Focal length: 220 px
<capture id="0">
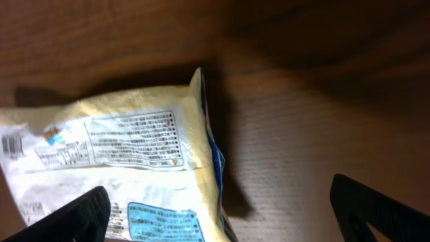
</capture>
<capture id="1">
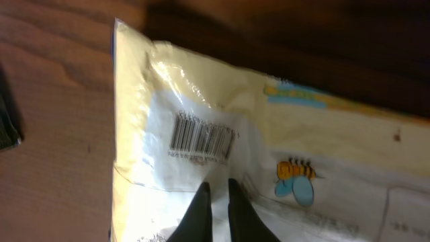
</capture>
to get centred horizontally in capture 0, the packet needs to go right.
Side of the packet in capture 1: right.
